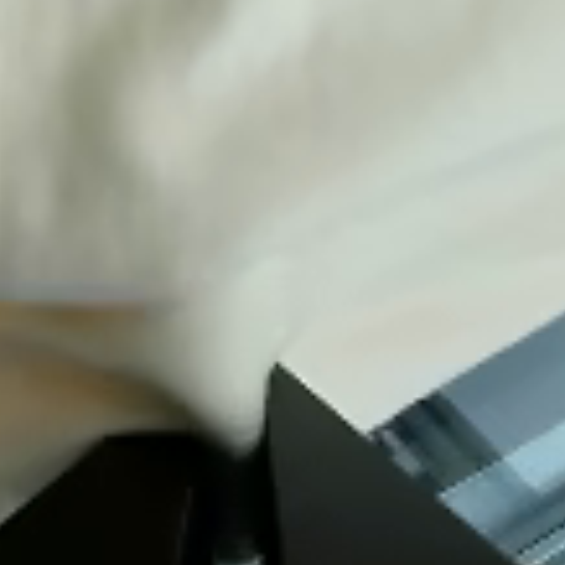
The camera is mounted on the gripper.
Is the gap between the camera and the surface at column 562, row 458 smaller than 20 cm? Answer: No.
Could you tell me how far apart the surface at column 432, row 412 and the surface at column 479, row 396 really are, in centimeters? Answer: 1.7 cm.
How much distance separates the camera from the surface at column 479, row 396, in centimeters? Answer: 39.8 cm.
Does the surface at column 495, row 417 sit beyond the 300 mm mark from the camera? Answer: Yes.
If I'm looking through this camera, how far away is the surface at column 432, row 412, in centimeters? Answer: 39.2 cm.
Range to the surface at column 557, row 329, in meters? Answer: 0.413 m.
